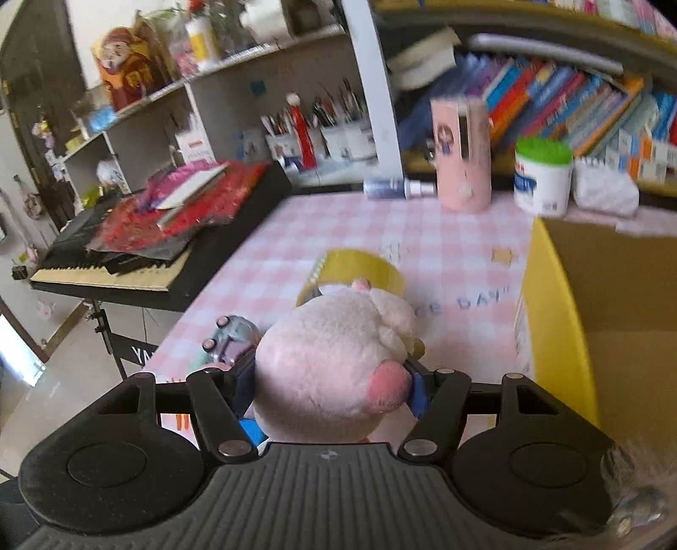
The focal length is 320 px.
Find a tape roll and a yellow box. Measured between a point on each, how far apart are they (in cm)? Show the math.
Tape roll: pixel (339, 266), depth ~ 25.6 cm
Yellow box: pixel (595, 323), depth ~ 21.3 cm
Offset in the image plane ~ 24.6 cm
Depth offset = 25.6 - 21.3 = 4.3 cm
Distance = sqrt(offset in the image plane**2 + depth offset**2) = sqrt(24.6**2 + 4.3**2) = 25.0 cm
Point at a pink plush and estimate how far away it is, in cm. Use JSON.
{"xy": [330, 371], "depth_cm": 10.7}
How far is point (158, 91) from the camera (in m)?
0.623
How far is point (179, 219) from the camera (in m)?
0.495
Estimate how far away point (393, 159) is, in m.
0.493
